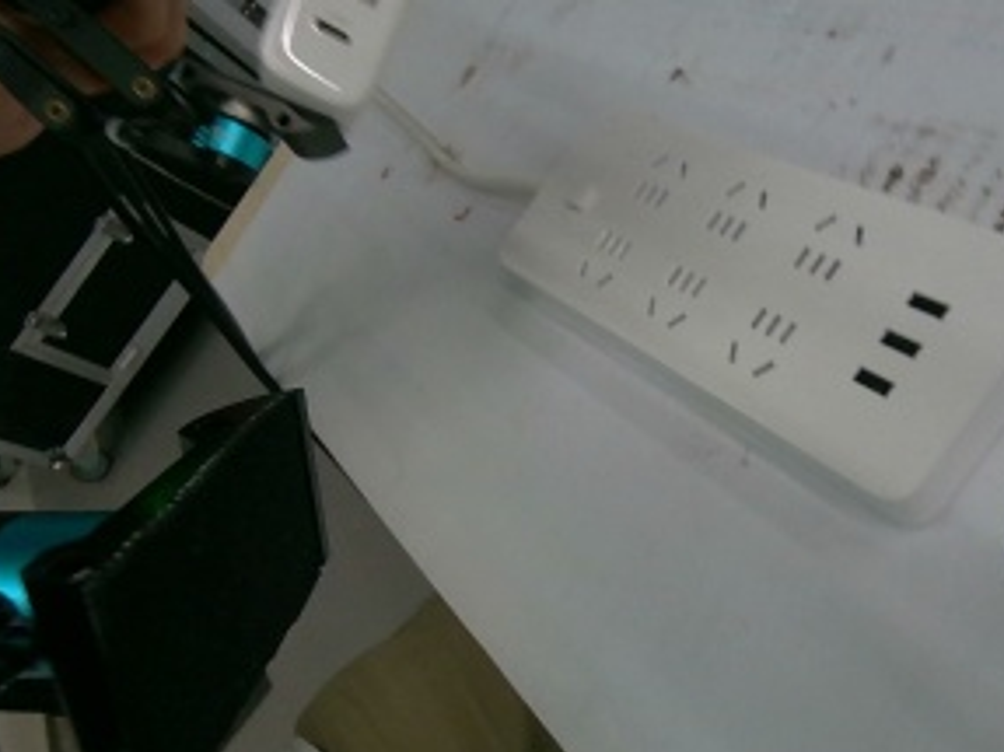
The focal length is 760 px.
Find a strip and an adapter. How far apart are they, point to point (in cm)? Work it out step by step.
Strip: pixel (795, 323), depth ≈ 24.9 cm
Adapter: pixel (320, 40), depth ≈ 19.3 cm
Gap across the image ≈ 15.1 cm
Depth gap = 24.9 - 19.3 = 5.6 cm
Straight-line distance = √(gap across the image² + depth gap²) = √(15.1² + 5.6²) = 16.1 cm
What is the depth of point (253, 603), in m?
0.081
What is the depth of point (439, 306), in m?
0.402
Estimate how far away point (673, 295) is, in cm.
28.1
